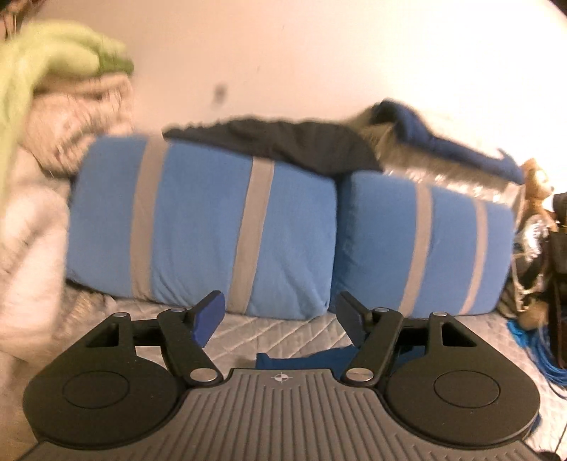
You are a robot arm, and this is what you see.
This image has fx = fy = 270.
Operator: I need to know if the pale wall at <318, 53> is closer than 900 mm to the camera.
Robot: yes
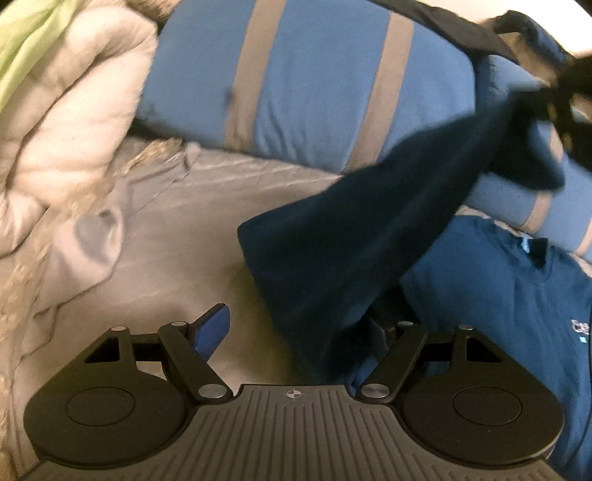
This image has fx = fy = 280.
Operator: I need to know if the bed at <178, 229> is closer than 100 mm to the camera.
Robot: no
